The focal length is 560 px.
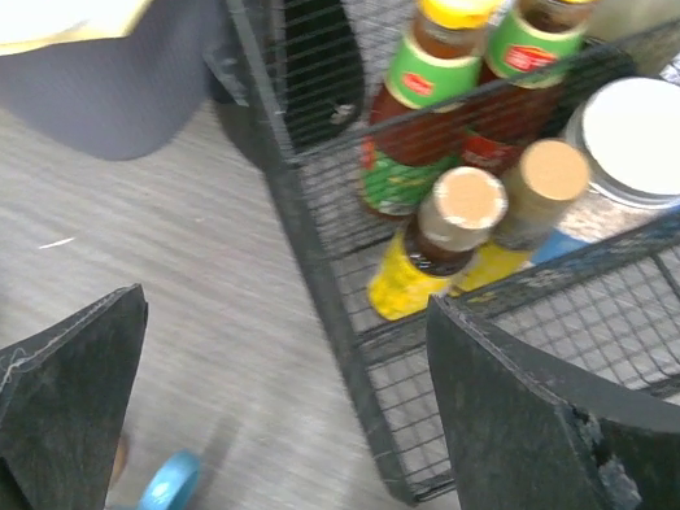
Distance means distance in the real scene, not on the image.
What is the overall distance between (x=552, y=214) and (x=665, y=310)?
223 millimetres

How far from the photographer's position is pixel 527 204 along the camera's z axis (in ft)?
0.794

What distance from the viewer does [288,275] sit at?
413 mm

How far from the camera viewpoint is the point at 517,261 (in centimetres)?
29.5

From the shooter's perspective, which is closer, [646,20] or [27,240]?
[646,20]

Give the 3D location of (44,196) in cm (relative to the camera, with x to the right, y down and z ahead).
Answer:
(-23.6, -4.7, 42.7)

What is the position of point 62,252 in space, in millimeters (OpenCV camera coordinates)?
(-213, -2, 413)

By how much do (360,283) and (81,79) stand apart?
0.231 metres

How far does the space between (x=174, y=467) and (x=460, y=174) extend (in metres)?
0.205

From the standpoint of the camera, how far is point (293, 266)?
0.416m

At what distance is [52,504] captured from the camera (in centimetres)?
9.2

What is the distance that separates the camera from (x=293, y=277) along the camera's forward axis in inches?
16.26

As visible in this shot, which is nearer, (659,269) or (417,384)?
(417,384)

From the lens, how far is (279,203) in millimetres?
420

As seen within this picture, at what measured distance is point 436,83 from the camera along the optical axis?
25.5 cm

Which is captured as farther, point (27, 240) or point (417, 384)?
point (27, 240)

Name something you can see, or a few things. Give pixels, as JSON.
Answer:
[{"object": "black wire rack", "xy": [332, 279]}]

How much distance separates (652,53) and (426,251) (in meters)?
0.150
